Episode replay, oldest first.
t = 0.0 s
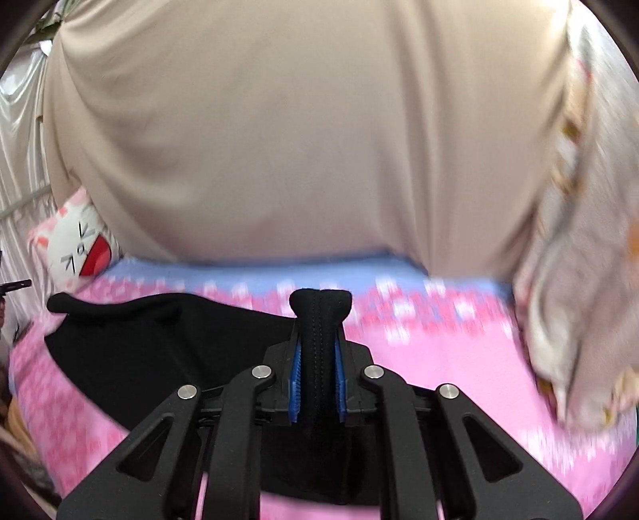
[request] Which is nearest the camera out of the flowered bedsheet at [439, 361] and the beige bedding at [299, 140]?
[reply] flowered bedsheet
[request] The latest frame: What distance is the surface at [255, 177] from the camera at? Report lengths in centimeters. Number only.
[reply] 38.0
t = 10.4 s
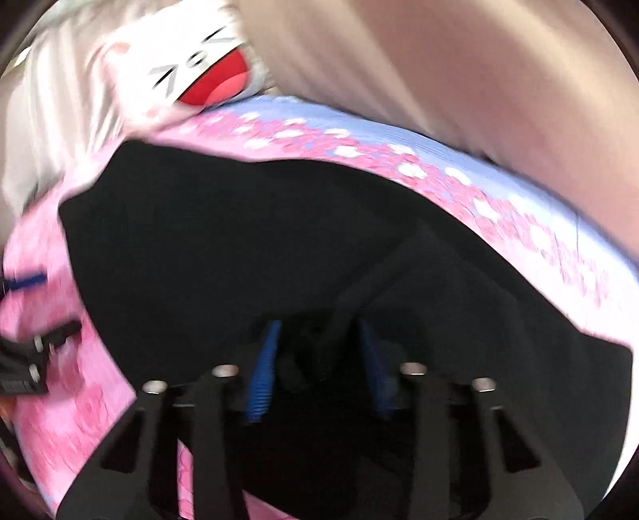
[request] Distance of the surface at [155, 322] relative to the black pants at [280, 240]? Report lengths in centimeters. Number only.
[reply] 10.3
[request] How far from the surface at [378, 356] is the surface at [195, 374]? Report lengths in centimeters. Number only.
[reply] 10.1
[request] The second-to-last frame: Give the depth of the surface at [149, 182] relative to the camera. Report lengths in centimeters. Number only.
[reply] 40.6
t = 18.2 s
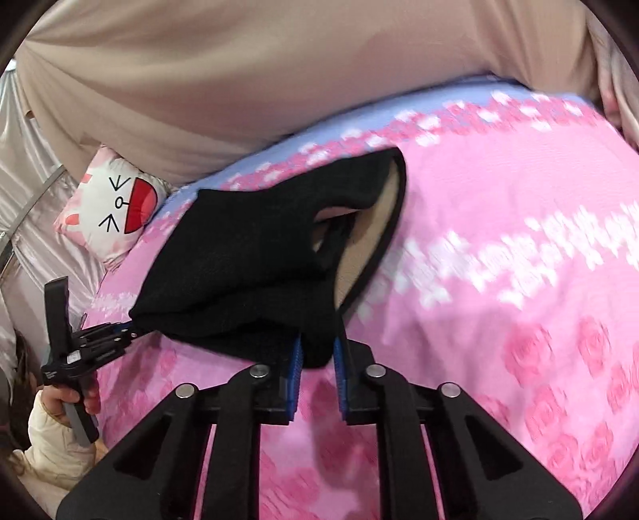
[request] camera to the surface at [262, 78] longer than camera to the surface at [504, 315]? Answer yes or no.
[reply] Yes
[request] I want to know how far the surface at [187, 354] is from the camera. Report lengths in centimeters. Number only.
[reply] 24.7
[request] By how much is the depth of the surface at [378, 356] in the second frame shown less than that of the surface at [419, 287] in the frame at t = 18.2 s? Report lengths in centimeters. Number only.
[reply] 7.4
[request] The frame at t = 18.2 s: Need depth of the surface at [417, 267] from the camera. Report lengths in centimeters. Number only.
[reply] 17.2
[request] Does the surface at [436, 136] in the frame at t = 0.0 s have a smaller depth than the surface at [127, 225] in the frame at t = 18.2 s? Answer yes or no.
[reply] Yes
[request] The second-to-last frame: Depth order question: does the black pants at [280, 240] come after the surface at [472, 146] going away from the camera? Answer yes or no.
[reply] No
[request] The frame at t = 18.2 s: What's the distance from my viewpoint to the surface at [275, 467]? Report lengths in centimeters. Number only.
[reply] 12.1
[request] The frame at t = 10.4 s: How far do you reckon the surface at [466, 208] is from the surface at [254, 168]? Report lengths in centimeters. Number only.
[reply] 23.2
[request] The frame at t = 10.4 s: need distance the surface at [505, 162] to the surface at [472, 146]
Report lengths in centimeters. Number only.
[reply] 5.9
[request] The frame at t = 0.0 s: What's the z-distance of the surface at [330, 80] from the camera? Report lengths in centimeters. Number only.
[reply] 27.6
